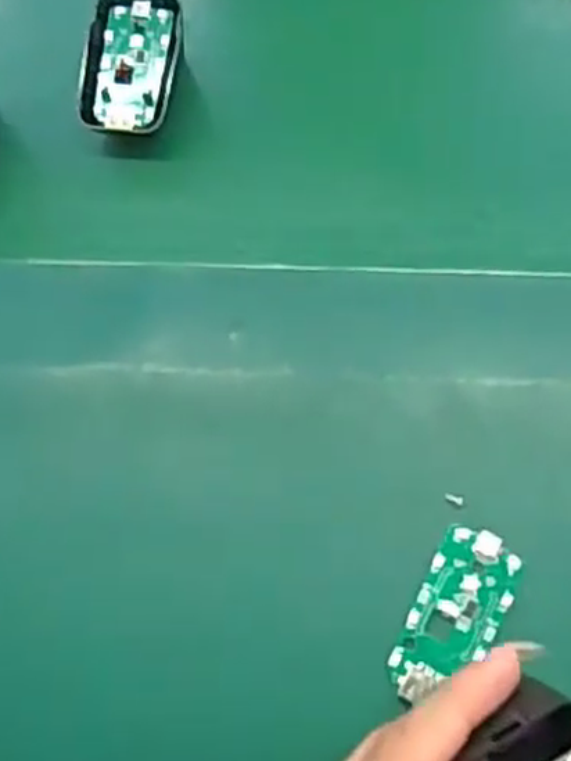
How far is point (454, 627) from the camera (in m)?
0.340
